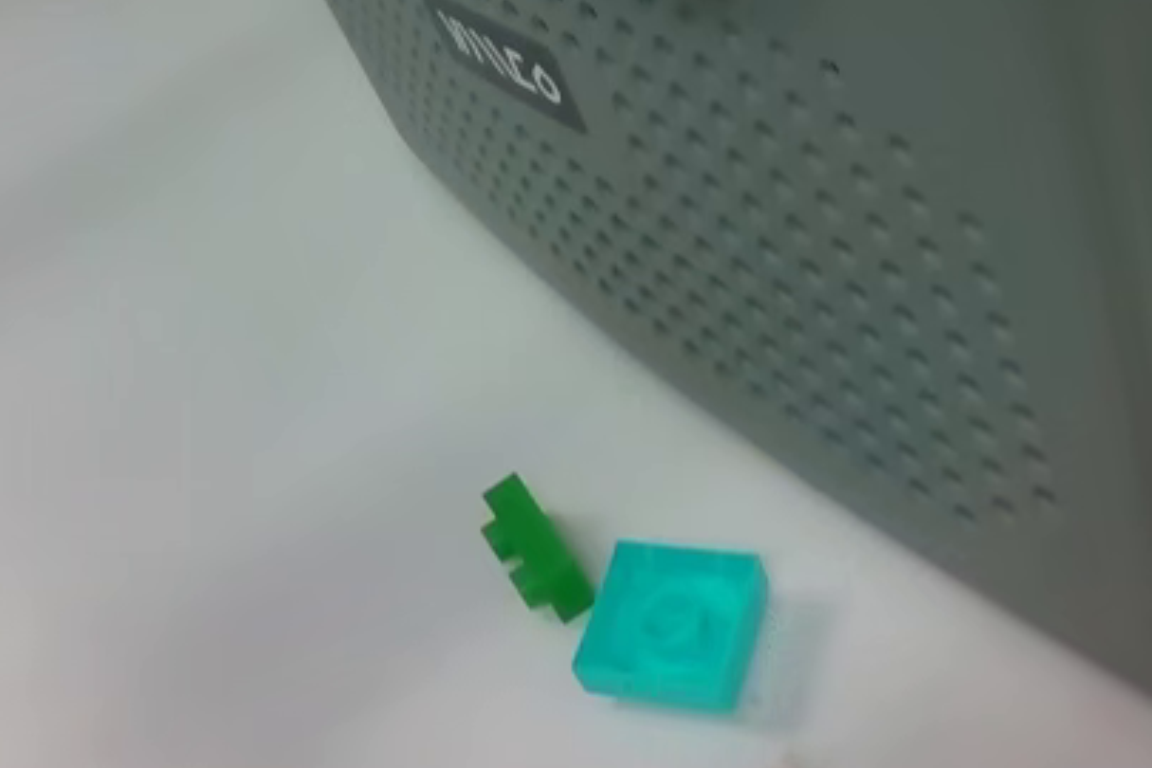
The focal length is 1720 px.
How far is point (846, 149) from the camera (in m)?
0.25
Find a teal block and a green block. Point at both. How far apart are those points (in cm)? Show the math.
Teal block: pixel (678, 612), depth ≈ 34.9 cm
Green block: pixel (527, 541), depth ≈ 37.3 cm
Offset in the image plane ≈ 3.1 cm
Depth offset = 37.3 - 34.9 = 2.4 cm
Distance = √(offset in the image plane² + depth offset²) = √(3.1² + 2.4²) = 3.9 cm
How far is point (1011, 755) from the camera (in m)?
0.31
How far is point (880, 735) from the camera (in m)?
0.33
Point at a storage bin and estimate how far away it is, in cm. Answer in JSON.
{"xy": [937, 157], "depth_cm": 23.6}
